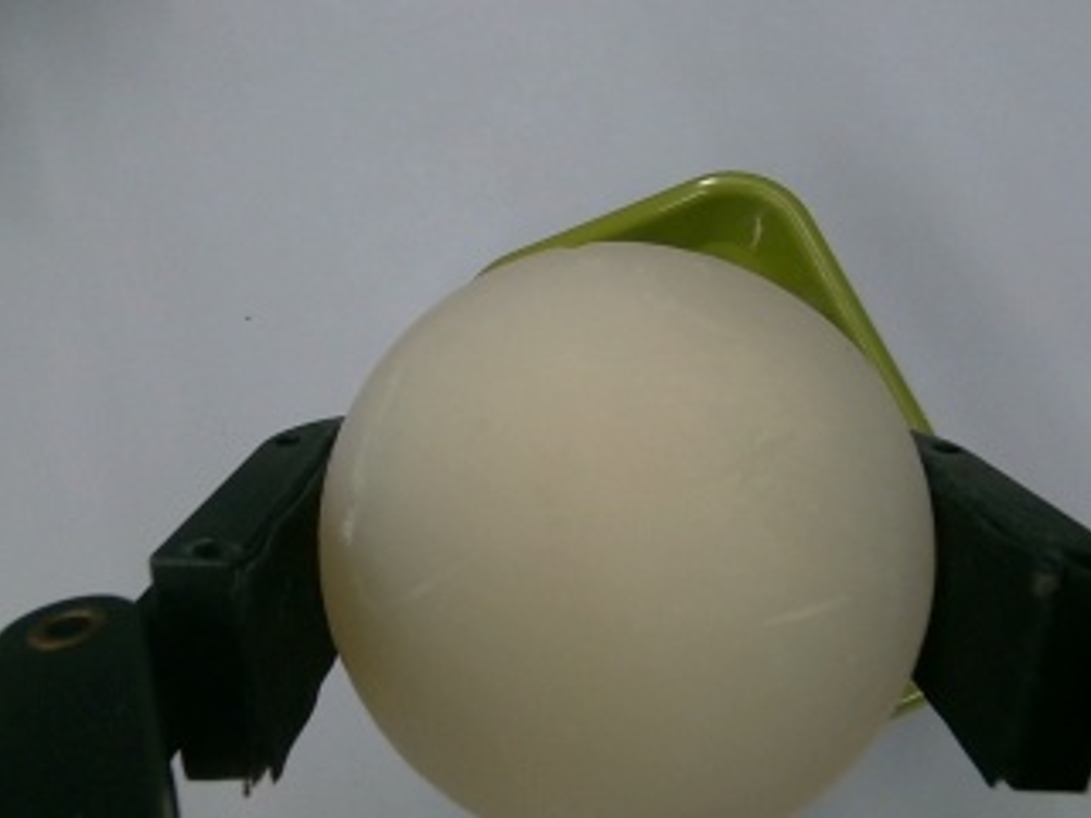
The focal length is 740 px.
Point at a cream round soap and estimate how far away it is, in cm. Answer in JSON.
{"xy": [629, 523], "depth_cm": 6.9}
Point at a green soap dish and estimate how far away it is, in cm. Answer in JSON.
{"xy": [734, 216], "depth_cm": 18.9}
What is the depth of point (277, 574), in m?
0.07
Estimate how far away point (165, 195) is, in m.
0.25
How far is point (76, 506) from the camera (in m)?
0.22
